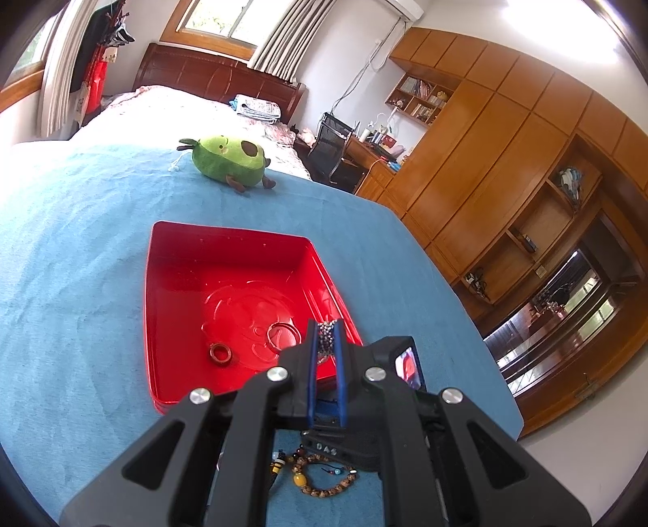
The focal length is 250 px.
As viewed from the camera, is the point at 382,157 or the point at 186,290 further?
the point at 382,157

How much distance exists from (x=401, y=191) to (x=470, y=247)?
84.9 centimetres

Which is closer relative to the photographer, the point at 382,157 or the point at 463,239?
the point at 463,239

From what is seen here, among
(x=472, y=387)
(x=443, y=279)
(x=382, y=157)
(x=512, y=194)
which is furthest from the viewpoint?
(x=382, y=157)

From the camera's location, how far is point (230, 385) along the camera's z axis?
0.820 ft

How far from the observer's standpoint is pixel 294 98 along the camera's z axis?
231.2 cm

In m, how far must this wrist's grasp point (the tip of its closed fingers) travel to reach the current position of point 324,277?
0.252

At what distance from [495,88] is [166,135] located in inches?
97.21

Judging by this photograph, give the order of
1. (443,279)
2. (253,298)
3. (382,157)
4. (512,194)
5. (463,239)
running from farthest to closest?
(382,157)
(463,239)
(512,194)
(443,279)
(253,298)

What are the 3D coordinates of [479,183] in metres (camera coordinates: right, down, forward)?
(1.166, -0.634, 1.555)

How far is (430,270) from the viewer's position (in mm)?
788

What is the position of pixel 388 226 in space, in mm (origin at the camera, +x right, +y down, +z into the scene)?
(218, -141, 849)

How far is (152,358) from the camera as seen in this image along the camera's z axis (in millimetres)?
214

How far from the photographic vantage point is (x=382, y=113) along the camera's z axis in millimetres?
2851

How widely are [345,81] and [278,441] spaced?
332.0cm

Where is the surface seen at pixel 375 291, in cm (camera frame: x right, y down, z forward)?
(10.7, 5.3, 53.4)

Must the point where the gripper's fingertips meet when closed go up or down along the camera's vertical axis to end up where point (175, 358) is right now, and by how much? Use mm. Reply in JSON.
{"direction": "down", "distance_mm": 70}

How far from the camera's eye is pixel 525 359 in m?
2.378

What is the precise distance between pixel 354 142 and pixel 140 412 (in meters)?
2.955

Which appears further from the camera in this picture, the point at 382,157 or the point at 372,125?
the point at 372,125

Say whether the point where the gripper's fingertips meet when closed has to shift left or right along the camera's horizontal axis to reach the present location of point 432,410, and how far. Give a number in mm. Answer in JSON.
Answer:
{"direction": "right", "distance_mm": 33}

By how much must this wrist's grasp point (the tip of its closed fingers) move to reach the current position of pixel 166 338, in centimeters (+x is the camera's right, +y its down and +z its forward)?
(-19.0, 5.0, 11.4)

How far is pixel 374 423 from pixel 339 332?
0.170 ft

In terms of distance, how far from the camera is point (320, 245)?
0.547m

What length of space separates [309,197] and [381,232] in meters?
0.257

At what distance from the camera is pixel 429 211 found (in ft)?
6.333

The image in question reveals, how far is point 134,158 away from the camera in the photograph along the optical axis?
1.369 feet
